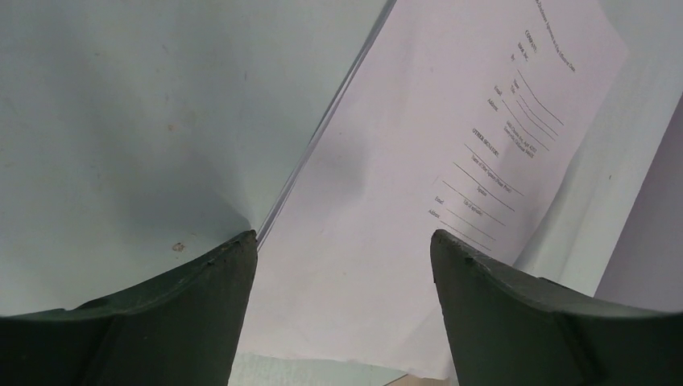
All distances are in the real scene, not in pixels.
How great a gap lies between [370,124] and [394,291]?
0.348ft

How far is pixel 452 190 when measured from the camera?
0.195 m

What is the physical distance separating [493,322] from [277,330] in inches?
4.22

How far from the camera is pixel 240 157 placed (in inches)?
4.68

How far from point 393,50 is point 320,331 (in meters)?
0.142

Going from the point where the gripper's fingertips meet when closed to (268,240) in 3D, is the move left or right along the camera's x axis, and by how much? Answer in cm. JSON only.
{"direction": "left", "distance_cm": 2.5}

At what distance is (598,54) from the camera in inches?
9.32

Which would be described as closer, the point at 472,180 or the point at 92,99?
the point at 92,99

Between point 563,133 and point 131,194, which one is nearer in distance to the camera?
point 131,194

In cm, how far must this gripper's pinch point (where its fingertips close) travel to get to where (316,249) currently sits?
1.1

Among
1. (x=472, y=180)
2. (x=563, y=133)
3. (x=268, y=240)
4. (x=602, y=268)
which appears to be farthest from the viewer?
(x=602, y=268)

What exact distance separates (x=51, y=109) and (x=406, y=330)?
8.52 inches

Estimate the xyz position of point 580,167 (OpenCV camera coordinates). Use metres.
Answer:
(0.218, -0.018, 0.287)

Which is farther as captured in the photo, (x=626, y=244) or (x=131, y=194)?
(x=626, y=244)

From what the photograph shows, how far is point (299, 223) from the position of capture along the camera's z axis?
0.468ft

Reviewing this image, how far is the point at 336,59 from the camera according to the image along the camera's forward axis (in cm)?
12.5

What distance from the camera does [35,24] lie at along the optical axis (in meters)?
0.080

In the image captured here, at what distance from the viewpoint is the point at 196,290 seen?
0.088m

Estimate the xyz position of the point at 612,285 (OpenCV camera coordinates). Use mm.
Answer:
(432, 150, 497)

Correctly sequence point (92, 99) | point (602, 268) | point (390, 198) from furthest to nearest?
point (602, 268) > point (390, 198) > point (92, 99)

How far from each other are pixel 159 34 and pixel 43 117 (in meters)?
0.037

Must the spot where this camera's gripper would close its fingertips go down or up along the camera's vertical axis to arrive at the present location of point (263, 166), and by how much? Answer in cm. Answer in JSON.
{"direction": "up", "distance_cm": 2.8}

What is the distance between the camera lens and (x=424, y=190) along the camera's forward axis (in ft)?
0.592

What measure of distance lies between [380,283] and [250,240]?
0.287 feet

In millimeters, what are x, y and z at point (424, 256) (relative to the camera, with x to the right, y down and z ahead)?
(55, 42, 204)

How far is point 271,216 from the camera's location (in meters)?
0.134

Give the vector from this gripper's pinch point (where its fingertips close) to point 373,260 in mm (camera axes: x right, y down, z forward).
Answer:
(22, 19, 29)
